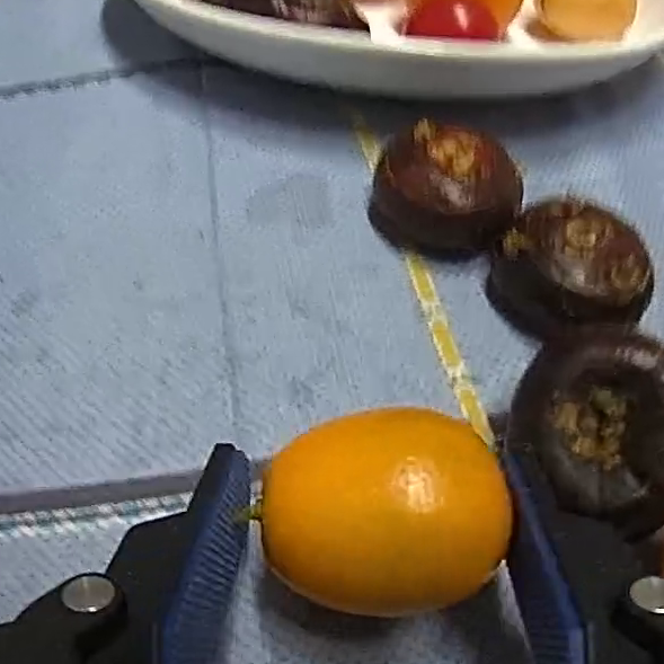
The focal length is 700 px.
Question: How broad is the orange @ (382, 508), in centimetres? Digits only.
Answer: 3.9

Question: What is the distance between the camera and the blue cloth @ (132, 255), in centimetres? Digits only.
Answer: 17.9

Question: the depth at the orange @ (382, 508), in centimetres? Digits only.
Answer: 9.8

